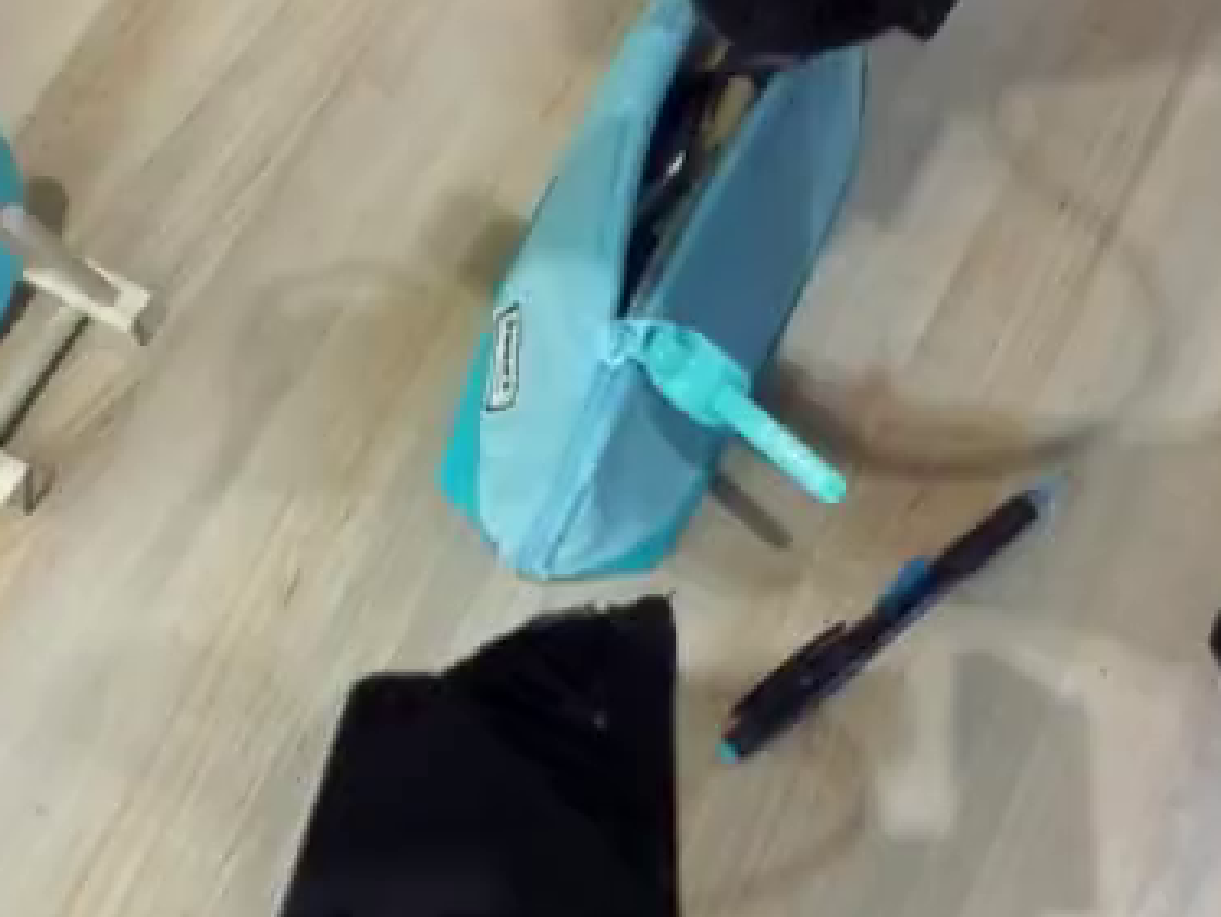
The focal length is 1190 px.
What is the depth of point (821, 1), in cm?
27.3
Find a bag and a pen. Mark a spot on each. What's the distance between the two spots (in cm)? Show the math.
Bag: at (605, 409), depth: about 30.6 cm
Pen: at (778, 703), depth: about 37.6 cm
Gap in the image plane: about 9.9 cm
Depth gap = 37.6 - 30.6 = 7.0 cm
Straight-line distance = sqrt(gap in the image plane^2 + depth gap^2) = sqrt(9.9^2 + 7.0^2) = 12.1 cm
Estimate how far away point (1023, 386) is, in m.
0.410
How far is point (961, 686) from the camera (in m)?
0.387
